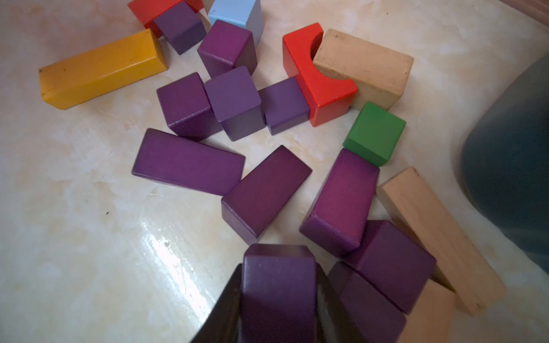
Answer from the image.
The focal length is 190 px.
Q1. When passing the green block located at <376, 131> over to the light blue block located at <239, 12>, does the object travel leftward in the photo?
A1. yes

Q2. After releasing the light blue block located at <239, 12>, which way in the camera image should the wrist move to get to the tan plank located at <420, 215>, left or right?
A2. right

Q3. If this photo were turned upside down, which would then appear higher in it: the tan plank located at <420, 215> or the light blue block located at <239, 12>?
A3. the tan plank

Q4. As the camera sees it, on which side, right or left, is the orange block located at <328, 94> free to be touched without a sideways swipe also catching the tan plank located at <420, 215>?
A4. left

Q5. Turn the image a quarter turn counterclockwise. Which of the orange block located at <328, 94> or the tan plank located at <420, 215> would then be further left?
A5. the orange block

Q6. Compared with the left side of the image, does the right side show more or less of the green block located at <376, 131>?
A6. more

